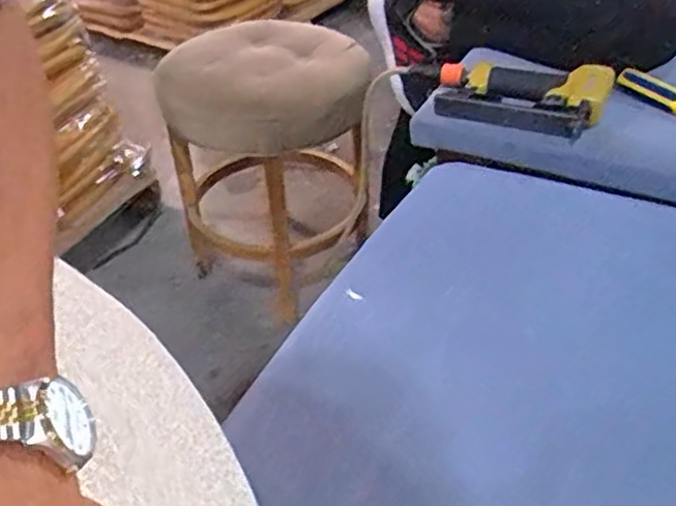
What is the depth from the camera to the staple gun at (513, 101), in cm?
84.6
